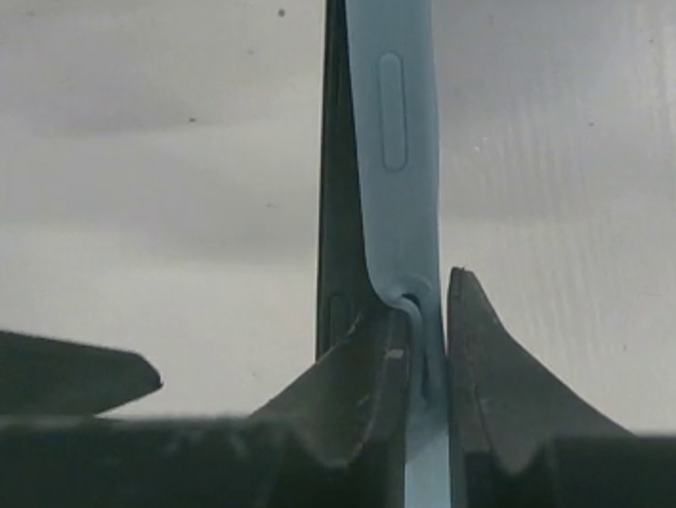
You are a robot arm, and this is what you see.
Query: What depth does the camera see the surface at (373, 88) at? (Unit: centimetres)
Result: 10.0
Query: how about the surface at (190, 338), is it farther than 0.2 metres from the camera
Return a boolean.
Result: True
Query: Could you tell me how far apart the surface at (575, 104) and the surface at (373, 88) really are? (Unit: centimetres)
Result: 13.1
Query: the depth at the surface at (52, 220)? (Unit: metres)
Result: 0.360
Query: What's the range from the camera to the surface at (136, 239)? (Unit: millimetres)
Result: 340
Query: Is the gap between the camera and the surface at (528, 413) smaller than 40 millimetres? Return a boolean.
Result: False
